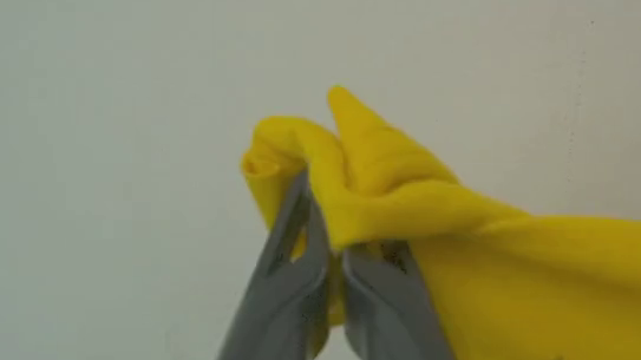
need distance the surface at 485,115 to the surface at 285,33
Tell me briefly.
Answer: Looks like 9.0 cm.
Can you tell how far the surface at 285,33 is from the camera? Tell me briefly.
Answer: Estimated at 23.4 cm.
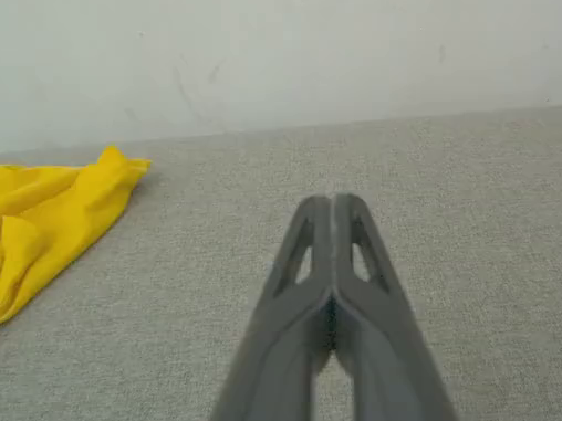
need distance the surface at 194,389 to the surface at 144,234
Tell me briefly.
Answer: Looks like 11.7 cm.
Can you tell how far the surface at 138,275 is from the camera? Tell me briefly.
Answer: Estimated at 31.3 cm.
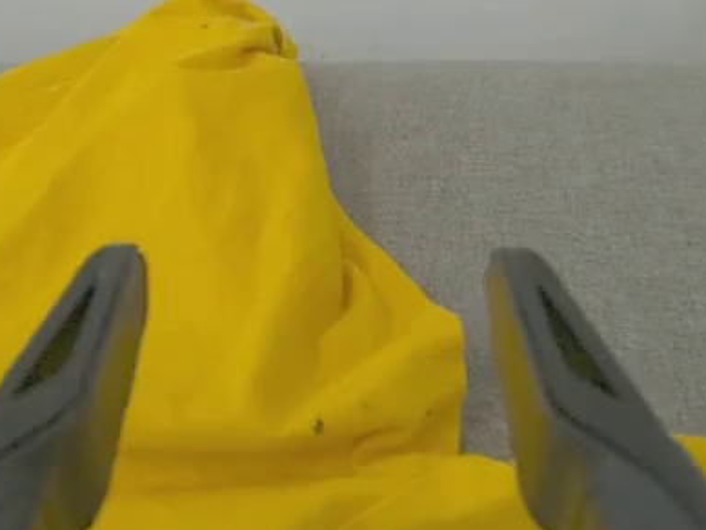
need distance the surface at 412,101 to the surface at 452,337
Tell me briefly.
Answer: Looks like 17.4 cm.
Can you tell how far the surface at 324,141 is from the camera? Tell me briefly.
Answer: Estimated at 36.4 cm.
